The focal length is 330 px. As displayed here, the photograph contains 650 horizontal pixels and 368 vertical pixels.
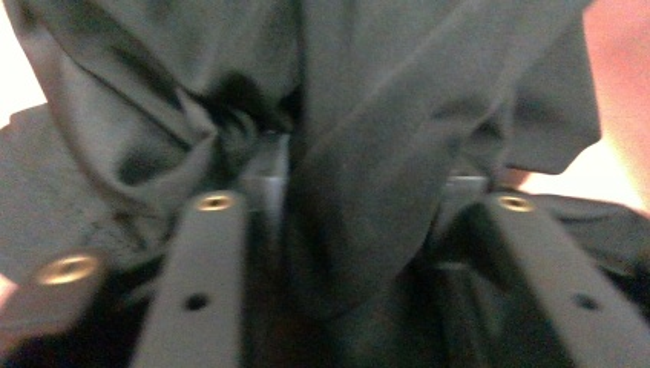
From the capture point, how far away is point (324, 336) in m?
0.090

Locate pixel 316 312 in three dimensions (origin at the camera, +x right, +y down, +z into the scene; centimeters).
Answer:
(-0.2, 3.4, 8.9)

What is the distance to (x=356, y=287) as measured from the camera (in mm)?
86

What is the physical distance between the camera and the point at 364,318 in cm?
9.0

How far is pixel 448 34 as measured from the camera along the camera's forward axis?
0.073 metres

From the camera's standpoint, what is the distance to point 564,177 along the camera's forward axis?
0.107m

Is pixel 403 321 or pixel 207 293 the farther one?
pixel 403 321

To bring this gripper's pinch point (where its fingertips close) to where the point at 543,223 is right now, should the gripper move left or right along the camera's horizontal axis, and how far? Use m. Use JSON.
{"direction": "right", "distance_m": 0.040}

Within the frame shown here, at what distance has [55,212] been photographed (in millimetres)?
101

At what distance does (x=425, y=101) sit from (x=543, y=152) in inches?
2.09

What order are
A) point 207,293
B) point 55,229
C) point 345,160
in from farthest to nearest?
1. point 55,229
2. point 345,160
3. point 207,293

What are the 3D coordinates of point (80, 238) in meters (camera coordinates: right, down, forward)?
(-0.074, 0.016, 0.099)

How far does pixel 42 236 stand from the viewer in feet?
0.326

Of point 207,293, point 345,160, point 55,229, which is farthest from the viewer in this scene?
point 55,229

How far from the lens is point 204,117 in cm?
9.6

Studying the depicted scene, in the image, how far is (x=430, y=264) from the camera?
0.089m

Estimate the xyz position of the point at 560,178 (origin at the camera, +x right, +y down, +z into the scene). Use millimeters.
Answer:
(76, -2, 107)

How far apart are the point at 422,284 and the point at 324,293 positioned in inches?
1.07

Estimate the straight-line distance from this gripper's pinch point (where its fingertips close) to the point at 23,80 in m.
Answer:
0.107

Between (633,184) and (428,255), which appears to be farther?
(633,184)

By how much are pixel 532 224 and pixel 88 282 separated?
0.084 meters

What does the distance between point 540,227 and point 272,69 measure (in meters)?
0.073

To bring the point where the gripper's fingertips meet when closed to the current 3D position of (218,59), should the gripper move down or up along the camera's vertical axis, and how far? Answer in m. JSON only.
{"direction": "up", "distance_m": 0.029}

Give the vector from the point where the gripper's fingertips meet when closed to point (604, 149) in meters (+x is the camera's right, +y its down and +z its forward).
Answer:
(0.092, -0.007, 0.006)

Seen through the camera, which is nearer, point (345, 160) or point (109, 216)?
point (345, 160)
